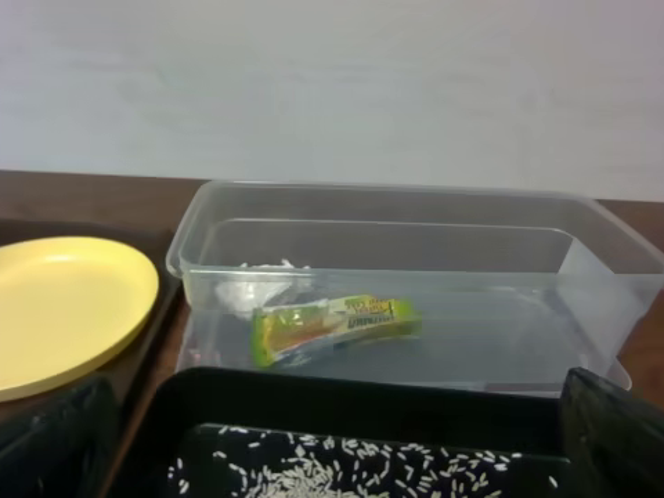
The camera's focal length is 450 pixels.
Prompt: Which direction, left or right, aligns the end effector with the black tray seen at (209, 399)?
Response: left

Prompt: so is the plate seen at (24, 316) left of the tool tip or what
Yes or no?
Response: Yes.

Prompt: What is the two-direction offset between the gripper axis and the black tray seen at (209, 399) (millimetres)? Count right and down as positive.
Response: -73, 124

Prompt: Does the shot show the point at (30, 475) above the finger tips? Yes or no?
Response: No.

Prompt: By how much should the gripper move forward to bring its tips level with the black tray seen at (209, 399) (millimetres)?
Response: 134

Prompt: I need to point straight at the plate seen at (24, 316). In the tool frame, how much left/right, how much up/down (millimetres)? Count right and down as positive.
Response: -241, 124

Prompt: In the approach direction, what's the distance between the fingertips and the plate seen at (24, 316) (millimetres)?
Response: 222

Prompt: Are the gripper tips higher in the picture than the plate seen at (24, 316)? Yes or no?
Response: No.

